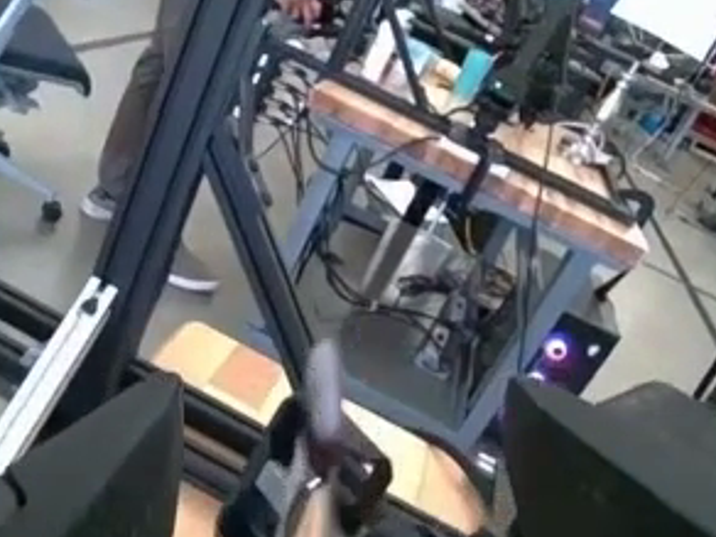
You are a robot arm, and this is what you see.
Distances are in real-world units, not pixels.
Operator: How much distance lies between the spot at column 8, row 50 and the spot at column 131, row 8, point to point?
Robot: 261cm
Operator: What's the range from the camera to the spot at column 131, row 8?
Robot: 439cm
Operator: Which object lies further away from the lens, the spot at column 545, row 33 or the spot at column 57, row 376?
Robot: The spot at column 545, row 33
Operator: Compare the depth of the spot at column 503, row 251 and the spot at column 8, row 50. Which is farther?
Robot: The spot at column 503, row 251
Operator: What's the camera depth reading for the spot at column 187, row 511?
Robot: 51cm
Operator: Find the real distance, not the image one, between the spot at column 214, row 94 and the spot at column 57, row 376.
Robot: 19cm
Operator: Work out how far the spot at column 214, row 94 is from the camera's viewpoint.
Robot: 44cm
